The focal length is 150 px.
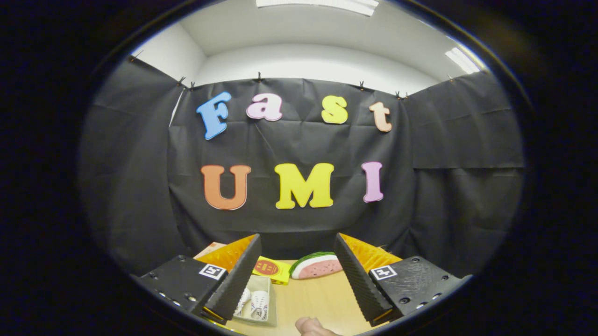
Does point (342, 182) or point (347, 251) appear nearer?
point (347, 251)

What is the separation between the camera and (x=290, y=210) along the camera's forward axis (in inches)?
33.30

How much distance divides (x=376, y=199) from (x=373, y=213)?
119 mm

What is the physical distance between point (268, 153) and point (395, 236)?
1.182m

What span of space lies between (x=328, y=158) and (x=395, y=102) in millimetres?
897

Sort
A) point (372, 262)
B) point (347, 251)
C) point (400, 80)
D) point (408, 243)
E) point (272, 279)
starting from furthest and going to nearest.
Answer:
point (400, 80) > point (408, 243) > point (272, 279) > point (347, 251) > point (372, 262)

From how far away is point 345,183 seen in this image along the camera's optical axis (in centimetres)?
90.3

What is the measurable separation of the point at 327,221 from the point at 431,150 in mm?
946

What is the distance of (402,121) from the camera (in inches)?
38.63

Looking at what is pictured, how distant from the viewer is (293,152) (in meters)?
0.864

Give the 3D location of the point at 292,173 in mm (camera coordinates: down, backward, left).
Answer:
(11, -859, 61)

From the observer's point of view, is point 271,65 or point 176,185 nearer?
point 176,185

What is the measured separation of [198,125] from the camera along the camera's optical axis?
78.8cm

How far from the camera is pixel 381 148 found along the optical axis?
0.947m

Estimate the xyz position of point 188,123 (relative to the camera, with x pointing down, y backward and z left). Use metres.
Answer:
(-0.388, -0.770, 0.801)

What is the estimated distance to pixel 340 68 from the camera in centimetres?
100.2

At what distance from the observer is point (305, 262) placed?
23.01 inches

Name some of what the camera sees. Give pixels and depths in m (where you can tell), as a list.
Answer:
- storage box (256, 301)
- desk (317, 298)
- toy watermelon slice (316, 266): 0.575 m
- yellow packet (272, 269): 0.563 m
